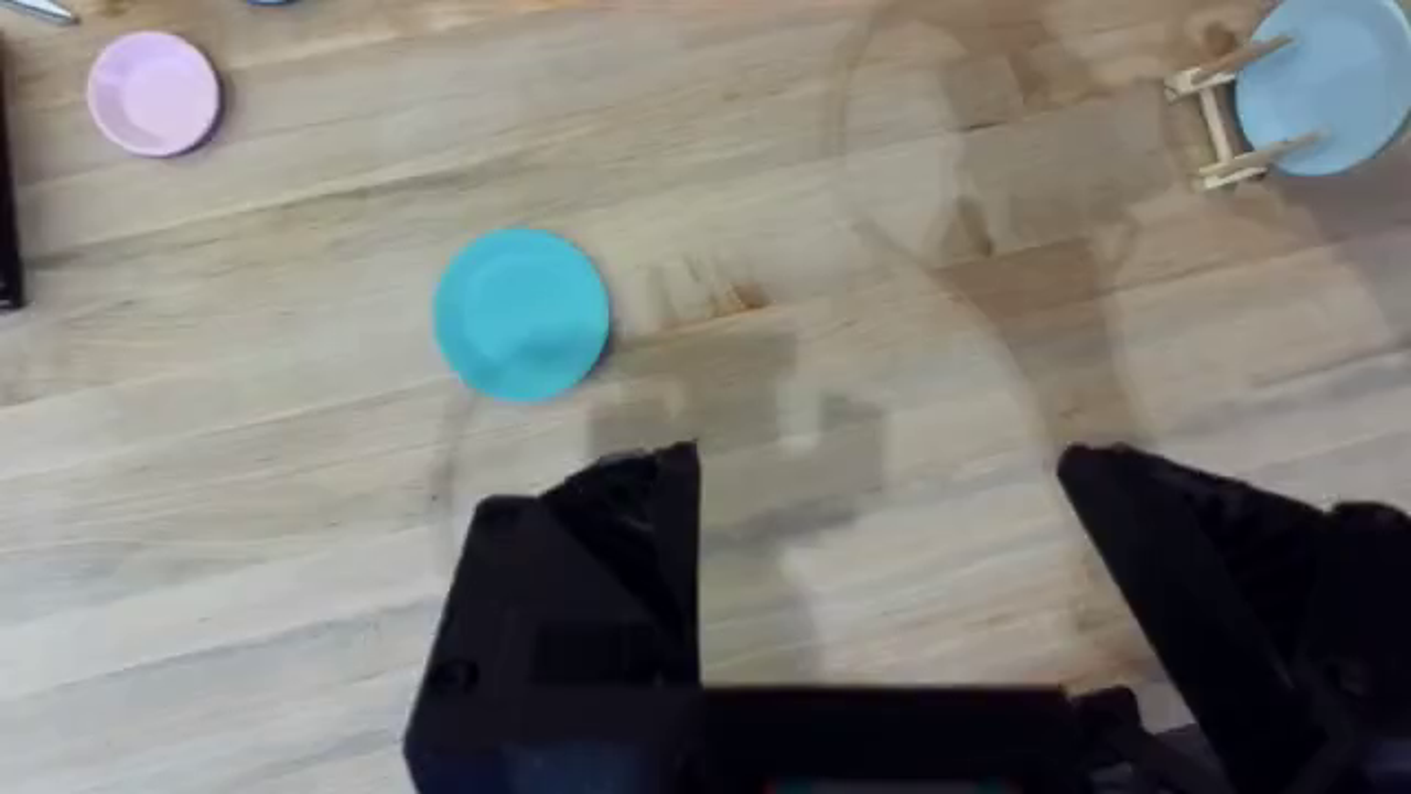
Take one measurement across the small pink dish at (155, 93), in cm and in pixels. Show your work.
Physical size ≈ 8.4 cm
Edge pixels: (87, 94), (223, 94)
Apparent size = 223 − 87 = 136 px
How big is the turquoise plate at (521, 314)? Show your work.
Physical size ≈ 11.7 cm
Edge pixels: (433, 315), (609, 315)
Apparent size = 609 − 433 = 176 px
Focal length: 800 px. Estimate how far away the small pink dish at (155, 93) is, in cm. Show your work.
Depth = focal length × physical size / apparent size = 800 × 8.4 / 136 = 49.4 cm
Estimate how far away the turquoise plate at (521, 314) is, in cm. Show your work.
Depth = focal length × physical size / apparent size = 800 × 11.7 / 176 = 53.2 cm
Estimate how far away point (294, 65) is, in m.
0.533
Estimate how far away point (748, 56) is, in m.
0.553
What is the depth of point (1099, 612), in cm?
57.0
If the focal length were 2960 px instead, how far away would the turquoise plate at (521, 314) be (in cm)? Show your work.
Depth = focal length × physical size / apparent size = 2960 × 11.7 / 176 = 196.8 cm
